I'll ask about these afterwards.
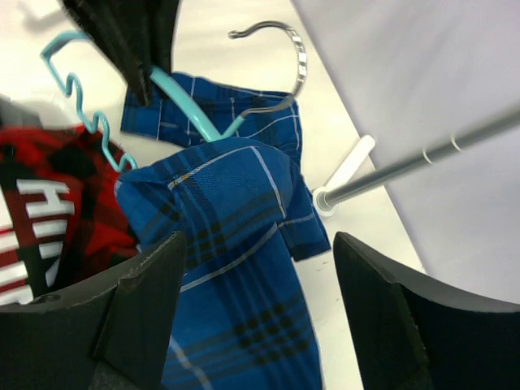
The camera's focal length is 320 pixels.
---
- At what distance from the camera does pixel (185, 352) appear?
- approx. 7.8 inches
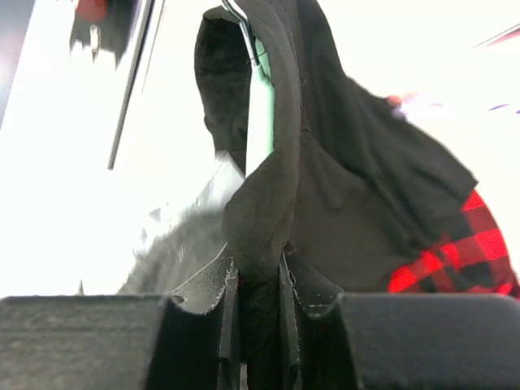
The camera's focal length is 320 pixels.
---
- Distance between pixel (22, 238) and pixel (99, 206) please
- approx. 4.0 inches
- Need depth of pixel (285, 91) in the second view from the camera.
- approx. 4.5 inches
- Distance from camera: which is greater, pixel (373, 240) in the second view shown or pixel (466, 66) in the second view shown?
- pixel (466, 66) in the second view shown
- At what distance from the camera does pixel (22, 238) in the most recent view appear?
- approx. 16.0 inches
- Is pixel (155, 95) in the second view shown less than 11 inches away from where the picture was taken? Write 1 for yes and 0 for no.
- 0
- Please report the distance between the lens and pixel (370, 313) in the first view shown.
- approx. 4.0 inches
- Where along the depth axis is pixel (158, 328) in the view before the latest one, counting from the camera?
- approx. 4.4 inches
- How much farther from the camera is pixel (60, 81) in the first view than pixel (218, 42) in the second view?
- 10.6 inches
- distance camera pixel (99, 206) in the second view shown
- approx. 16.7 inches
